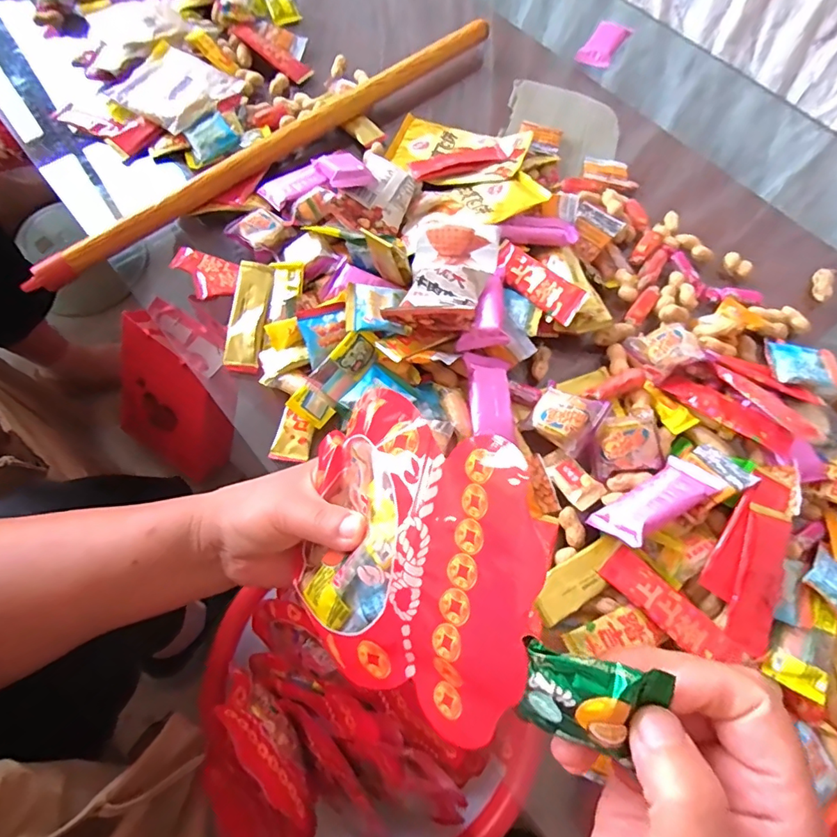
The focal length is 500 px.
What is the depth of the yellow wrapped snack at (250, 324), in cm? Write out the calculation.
Endpoints: (257, 262), (238, 372)
True span: about 10.5 cm
Span in pixels = sqrt((257 - 238)^2 + (372 - 262)^2) = 112 px
Distance from the camera = focal length * true span / span in pixels = 500 * 10.5 / 112 = 46.9 cm
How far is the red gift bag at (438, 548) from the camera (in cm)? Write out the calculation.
Endpoints: (377, 391), (477, 749)
True span: about 17.7 cm
Span in pixels = sqrt((477 - 377)^2 + (749 - 391)^2) = 372 px
Distance from the camera = focal length * true span / span in pixels = 500 * 17.7 / 372 = 23.8 cm
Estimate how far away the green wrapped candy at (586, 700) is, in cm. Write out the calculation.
Endpoints: (523, 642), (674, 683)
True span: about 5.5 cm
Span in pixels = sqrt((674 - 523)^2 + (683 - 642)^2) = 156 px
Distance from the camera = focal length * true span / span in pixels = 500 * 5.5 / 156 = 17.6 cm
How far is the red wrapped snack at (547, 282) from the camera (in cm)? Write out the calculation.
Endpoints: (498, 257), (578, 311)
True span: about 9.0 cm
Span in pixels = sqrt((578 - 498)^2 + (311 - 257)^2) = 97 px
Distance from the camera = focal length * true span / span in pixels = 500 * 9.0 / 97 = 46.4 cm
